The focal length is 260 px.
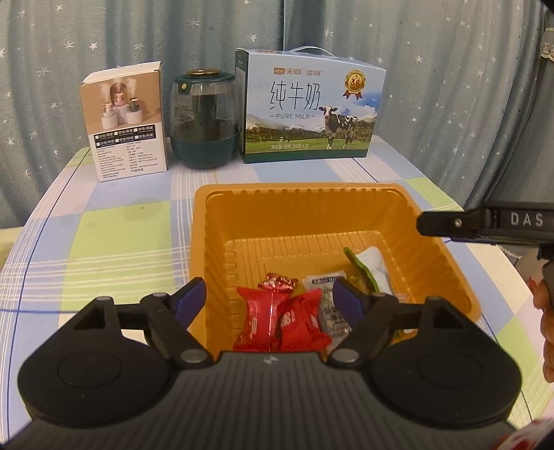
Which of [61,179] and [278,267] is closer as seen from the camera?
[278,267]

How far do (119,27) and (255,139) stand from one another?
0.436 meters

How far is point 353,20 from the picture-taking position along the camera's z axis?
49.9 cm

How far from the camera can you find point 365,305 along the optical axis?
99 millimetres

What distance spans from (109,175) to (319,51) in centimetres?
45.3

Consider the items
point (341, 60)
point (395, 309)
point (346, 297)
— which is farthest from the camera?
point (341, 60)

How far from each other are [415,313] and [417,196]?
1.407ft

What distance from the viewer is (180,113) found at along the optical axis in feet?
1.211

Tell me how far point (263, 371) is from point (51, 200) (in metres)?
0.488

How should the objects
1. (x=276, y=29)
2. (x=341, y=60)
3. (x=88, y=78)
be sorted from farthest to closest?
(x=276, y=29), (x=341, y=60), (x=88, y=78)

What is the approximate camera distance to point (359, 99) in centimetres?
44.1

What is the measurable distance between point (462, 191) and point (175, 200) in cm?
121.7

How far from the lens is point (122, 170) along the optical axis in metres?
0.396

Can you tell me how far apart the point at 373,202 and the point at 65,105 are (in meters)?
0.721

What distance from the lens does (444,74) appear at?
0.683 m

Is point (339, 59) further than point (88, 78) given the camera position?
Yes

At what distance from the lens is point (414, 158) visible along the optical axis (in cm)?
94.0

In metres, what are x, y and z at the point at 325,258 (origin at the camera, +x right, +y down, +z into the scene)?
(0.067, 0.048, 0.307)

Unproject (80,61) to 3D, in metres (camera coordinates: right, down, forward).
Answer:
(-0.444, -0.370, 0.396)

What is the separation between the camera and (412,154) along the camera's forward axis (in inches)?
34.64

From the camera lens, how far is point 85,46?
377 mm

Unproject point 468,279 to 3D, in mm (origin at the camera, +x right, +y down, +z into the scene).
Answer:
(296, 91, 293)
